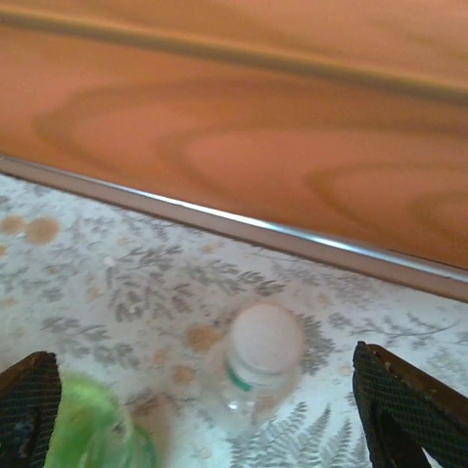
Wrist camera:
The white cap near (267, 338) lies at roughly 8 in from the camera.
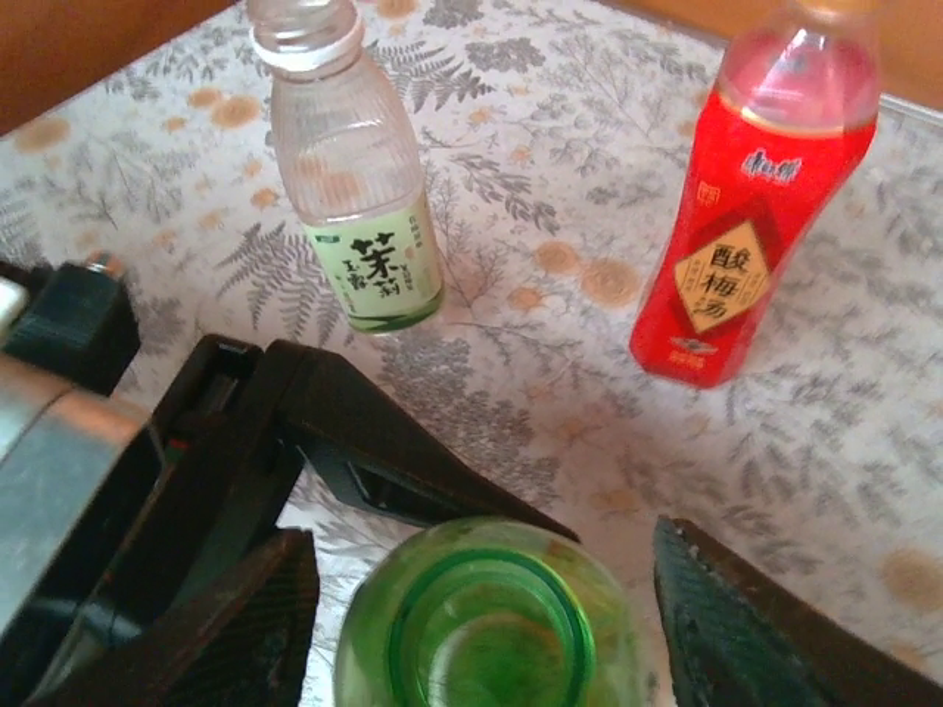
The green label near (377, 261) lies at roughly 11 in from the camera.
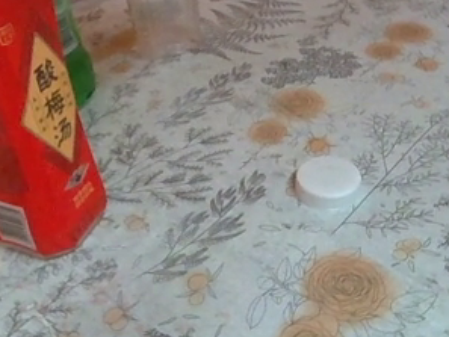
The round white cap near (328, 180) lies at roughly 14 in from the camera.
